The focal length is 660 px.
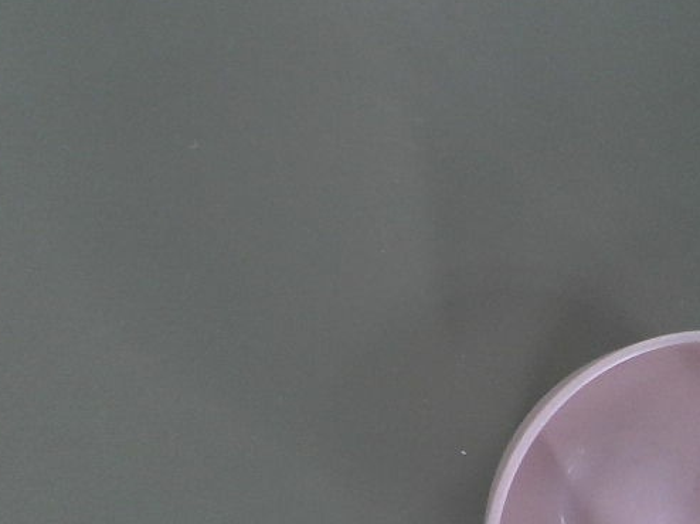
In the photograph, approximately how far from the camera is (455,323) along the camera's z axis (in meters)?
0.240

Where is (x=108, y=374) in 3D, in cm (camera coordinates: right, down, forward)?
(-8.5, 4.0, 23.7)

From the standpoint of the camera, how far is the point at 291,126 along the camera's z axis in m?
0.243

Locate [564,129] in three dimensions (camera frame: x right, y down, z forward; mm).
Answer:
(80, -50, 244)

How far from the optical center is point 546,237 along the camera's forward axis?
242 millimetres

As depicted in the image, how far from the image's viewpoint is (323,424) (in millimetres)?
237

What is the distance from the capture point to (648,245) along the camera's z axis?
9.52 inches

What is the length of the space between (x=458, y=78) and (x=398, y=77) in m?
0.022

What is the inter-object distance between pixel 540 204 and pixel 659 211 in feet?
0.150

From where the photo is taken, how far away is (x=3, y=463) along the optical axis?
23.5cm

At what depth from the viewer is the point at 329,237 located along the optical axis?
241mm

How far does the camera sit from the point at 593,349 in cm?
24.0

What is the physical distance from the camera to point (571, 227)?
0.794 ft

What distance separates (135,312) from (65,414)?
4.3 cm

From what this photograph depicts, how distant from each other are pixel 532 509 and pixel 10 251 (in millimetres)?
202

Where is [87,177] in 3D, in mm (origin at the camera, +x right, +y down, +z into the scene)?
(-93, -30, 241)

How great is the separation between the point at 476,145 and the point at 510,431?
0.349 feet

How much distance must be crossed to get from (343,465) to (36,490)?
0.108 metres
